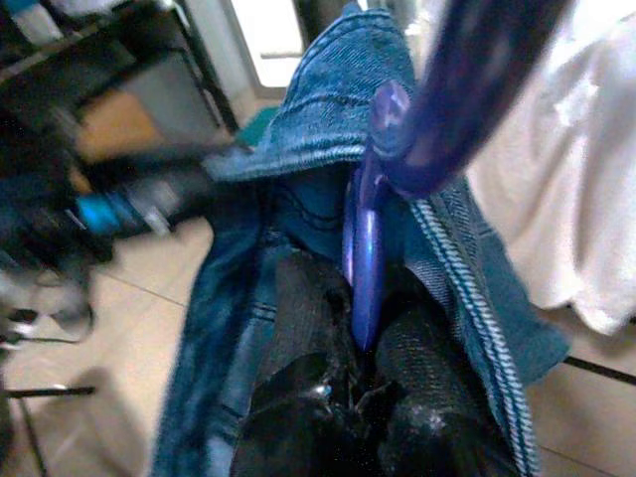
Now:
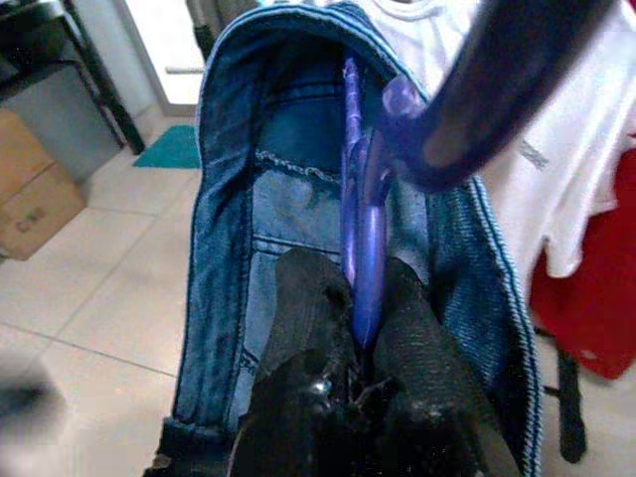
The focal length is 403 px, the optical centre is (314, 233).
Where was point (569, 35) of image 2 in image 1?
on the gripper
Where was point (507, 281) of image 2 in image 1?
moved
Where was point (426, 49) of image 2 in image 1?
out of view
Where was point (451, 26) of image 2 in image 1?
out of view
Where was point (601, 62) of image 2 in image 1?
out of view
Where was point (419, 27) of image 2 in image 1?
out of view
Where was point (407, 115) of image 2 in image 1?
on the gripper
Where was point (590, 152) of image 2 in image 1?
out of view
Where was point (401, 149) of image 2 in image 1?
on the gripper
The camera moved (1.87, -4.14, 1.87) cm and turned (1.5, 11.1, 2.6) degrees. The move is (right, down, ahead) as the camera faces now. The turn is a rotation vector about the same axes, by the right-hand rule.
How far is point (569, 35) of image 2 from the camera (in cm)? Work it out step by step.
Match in image 1: it moves with the camera, so can't triangulate
Depth ≈ 5.3 cm
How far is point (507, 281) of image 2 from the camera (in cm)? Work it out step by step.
Match in image 1: it moved, so can't triangulate
Depth ≈ 8.9 cm
